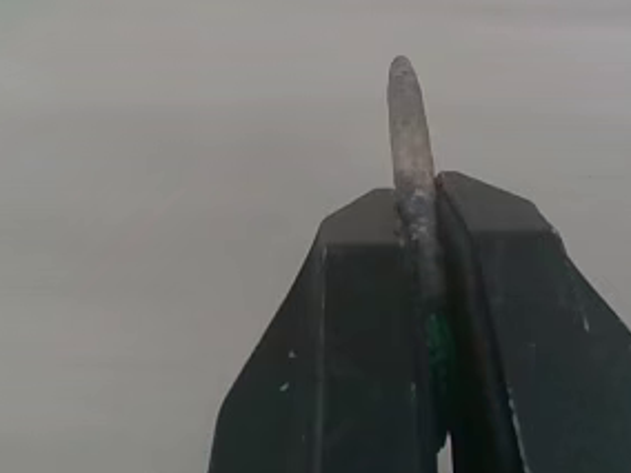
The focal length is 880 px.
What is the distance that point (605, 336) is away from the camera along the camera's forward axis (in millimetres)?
70

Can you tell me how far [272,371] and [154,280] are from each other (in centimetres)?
7.0

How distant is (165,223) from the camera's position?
145 mm

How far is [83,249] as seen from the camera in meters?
0.141

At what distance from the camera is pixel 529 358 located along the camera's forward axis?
0.068 metres

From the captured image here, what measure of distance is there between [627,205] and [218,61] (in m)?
0.084

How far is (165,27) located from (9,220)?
0.199 ft

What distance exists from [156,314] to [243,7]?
8.5 cm

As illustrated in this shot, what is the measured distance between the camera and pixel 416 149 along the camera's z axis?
10.7 cm

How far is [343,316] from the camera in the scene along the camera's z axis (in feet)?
0.239

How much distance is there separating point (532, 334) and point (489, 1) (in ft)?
0.466

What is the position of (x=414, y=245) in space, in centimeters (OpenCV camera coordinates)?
(1.0, 0.1, 8.6)

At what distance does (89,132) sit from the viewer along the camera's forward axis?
0.528 feet

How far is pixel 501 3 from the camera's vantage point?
19.5 cm

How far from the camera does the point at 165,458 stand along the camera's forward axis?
11.7cm

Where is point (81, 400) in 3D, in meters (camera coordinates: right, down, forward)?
(-0.032, 0.022, 0.123)

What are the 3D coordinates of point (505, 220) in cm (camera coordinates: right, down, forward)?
(1.8, -0.2, 8.2)
